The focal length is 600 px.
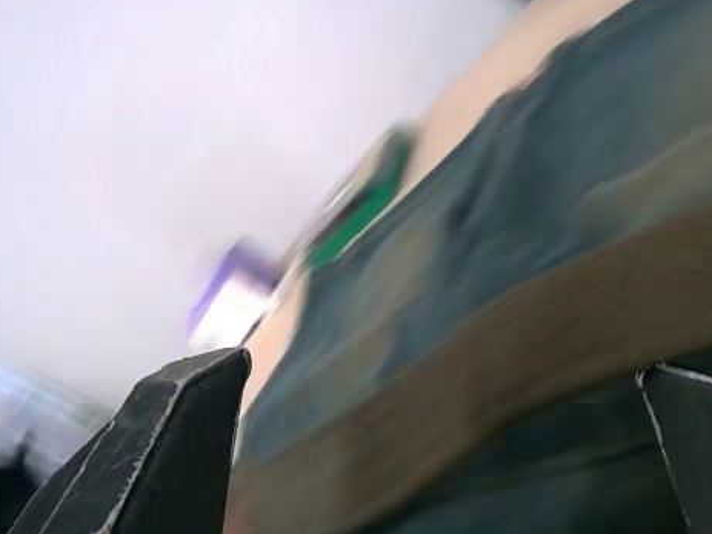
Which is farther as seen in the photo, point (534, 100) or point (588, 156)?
point (534, 100)

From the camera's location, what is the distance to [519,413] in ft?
0.512

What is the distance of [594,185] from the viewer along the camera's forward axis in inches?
9.25

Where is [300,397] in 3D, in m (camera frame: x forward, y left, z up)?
(0.388, 0.035, -0.085)

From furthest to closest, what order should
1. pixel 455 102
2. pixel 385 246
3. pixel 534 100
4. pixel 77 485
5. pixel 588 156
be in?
1. pixel 455 102
2. pixel 385 246
3. pixel 534 100
4. pixel 588 156
5. pixel 77 485

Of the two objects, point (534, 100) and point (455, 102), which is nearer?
point (534, 100)

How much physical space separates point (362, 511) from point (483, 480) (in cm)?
6.0

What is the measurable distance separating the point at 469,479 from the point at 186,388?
4.27 inches

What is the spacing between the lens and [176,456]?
0.233 ft

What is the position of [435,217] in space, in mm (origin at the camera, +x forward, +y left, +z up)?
(388, -52, 31)

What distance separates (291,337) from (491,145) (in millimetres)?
273

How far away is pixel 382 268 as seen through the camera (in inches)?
16.63

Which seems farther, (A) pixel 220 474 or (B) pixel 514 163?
(B) pixel 514 163

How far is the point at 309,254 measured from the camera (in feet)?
2.082

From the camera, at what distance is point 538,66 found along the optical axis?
0.411 m

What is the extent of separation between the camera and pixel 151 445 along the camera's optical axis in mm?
68

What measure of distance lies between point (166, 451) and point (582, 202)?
0.202m

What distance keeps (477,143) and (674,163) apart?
20.8 centimetres

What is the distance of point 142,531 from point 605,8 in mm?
399

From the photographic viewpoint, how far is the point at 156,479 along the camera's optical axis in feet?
0.217

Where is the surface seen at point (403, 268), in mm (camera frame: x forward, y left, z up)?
(381, -31, -2)

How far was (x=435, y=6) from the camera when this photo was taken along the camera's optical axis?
800mm

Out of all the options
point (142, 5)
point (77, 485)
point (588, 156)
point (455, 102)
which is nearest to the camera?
point (77, 485)
